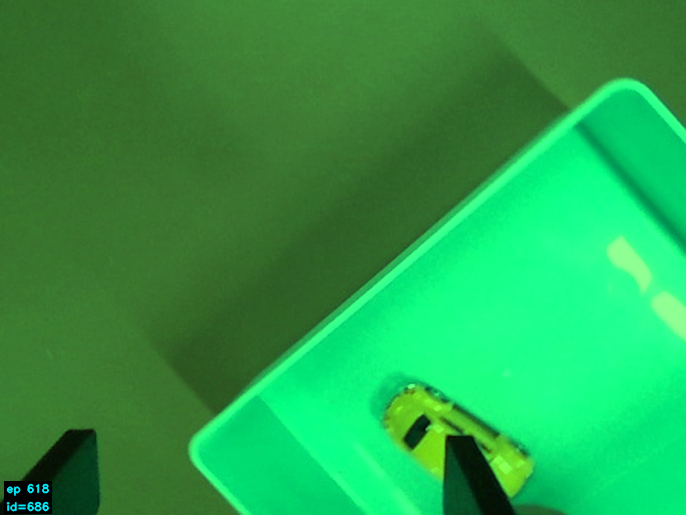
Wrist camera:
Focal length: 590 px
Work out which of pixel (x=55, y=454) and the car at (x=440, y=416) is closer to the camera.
Pixel (x=55, y=454) is closer to the camera.
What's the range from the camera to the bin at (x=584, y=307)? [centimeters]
Close to 40.6 centimeters.
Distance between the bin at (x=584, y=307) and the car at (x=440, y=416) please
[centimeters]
Close to 12.3 centimeters.
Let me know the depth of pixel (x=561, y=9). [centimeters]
37.2 centimeters.
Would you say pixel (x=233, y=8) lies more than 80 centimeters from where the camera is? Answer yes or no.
No
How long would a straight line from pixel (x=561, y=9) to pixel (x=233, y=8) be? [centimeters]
They're about 21.4 centimeters apart.
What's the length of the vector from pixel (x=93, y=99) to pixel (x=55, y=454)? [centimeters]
Somewhere around 34.5 centimeters.
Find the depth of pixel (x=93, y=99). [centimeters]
Somewhere near 41.6 centimeters.
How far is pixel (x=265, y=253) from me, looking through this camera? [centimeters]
The depth is 42.4 centimeters.
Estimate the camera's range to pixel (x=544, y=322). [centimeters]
I'd say 41.1 centimeters.
